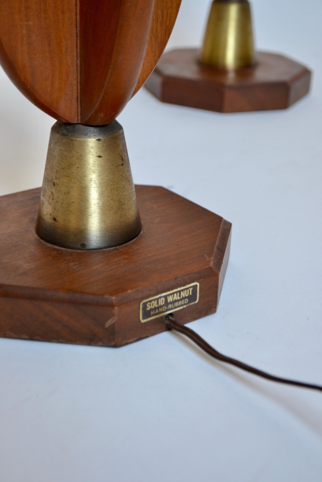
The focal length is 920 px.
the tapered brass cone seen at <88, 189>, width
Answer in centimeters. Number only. 7.7
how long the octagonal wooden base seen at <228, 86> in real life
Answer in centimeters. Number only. 17.6
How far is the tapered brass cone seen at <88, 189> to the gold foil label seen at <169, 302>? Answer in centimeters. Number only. 8.6
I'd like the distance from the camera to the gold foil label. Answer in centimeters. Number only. 55.3
